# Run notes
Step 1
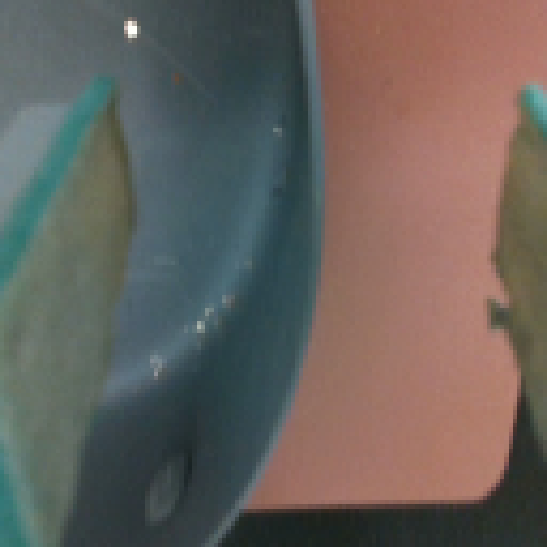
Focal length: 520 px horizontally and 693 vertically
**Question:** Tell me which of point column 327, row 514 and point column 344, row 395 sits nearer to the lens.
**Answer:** Point column 344, row 395.

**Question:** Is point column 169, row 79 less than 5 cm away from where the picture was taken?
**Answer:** No.

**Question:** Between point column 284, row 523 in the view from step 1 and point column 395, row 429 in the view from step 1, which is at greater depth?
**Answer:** Point column 284, row 523 in the view from step 1.

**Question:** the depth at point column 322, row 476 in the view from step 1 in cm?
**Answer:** Approximately 14.3 cm.

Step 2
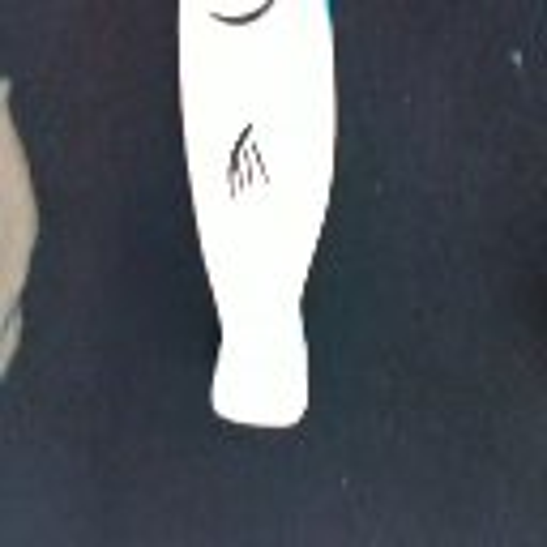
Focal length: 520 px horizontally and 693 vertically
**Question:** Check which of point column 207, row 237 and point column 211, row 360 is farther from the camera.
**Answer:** Point column 211, row 360.

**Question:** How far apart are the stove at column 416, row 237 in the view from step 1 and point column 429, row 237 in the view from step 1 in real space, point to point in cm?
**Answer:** Approximately 0.3 cm.

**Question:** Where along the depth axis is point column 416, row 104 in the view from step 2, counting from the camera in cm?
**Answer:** Approximately 11.3 cm.

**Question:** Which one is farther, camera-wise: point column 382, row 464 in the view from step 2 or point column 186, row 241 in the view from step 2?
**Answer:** Point column 382, row 464 in the view from step 2.

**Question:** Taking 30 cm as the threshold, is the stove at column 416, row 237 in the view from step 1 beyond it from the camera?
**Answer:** No.

